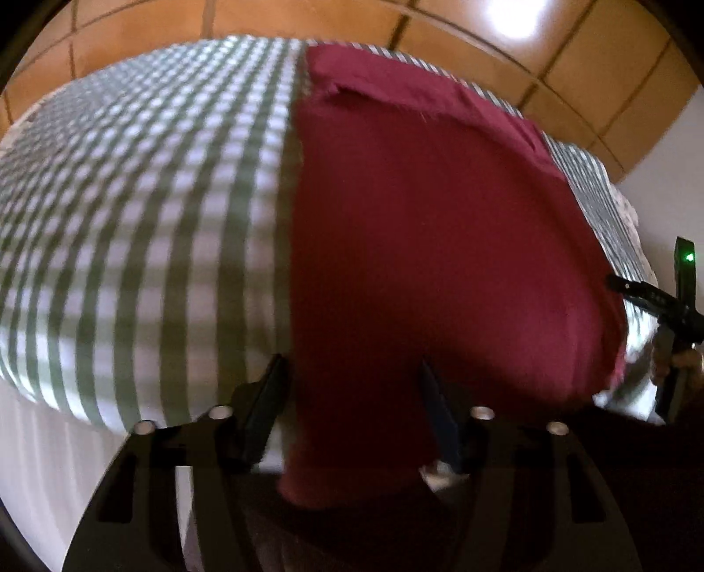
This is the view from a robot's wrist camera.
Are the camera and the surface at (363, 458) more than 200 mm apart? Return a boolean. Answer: False
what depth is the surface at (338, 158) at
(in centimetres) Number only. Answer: 16.9
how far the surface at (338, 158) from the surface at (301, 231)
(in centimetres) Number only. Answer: 6.6
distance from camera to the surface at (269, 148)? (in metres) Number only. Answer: 0.176
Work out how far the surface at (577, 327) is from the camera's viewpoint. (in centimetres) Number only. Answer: 16.4
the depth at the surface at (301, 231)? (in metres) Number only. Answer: 0.145
